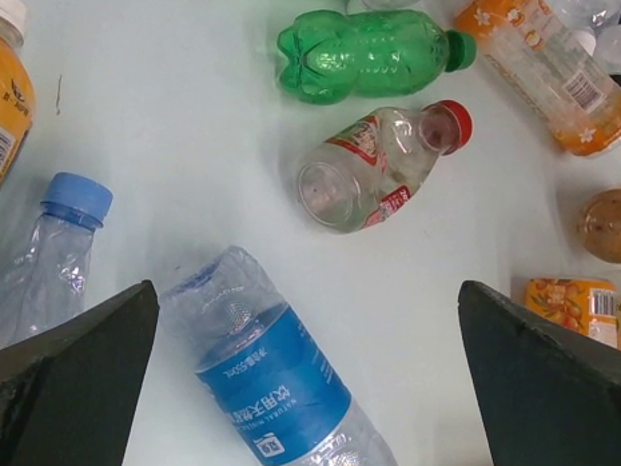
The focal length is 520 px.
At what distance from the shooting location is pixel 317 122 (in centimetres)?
37.8

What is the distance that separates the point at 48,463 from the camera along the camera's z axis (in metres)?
0.090

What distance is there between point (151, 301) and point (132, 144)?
0.195 m

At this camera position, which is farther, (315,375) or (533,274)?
(533,274)

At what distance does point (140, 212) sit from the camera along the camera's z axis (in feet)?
1.026

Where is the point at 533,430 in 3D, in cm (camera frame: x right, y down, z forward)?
(4.3, 3.8, 10.0)

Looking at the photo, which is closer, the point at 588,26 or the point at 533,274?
the point at 533,274

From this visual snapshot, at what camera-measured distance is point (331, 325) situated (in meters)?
0.351

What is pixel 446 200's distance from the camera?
16.33 inches

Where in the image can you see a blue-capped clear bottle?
[40,269]

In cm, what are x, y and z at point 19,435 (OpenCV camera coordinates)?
(-4.6, 3.2, 8.2)

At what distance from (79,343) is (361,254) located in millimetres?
282

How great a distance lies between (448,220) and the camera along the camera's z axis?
0.411 metres

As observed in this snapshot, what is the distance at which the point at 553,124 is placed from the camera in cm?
45.7

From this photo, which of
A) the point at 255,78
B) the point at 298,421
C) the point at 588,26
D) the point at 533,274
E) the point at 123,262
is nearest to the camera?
the point at 298,421

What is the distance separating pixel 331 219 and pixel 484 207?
6.50 inches

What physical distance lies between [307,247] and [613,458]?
286mm

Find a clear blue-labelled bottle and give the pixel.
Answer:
(274, 395)

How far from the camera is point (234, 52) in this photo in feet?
1.184
